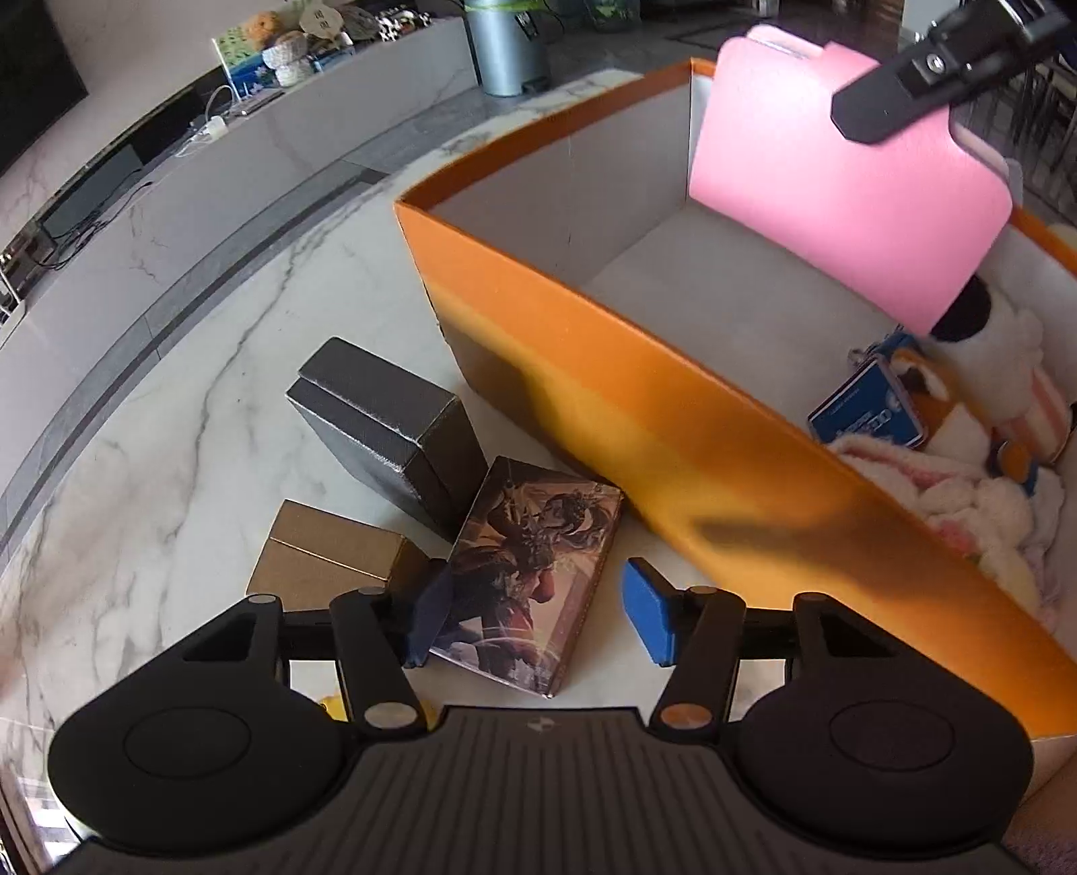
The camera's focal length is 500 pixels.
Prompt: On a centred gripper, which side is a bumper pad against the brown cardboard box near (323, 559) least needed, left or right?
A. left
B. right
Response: B

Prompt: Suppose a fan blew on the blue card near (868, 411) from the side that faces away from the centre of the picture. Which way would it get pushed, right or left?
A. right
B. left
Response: B

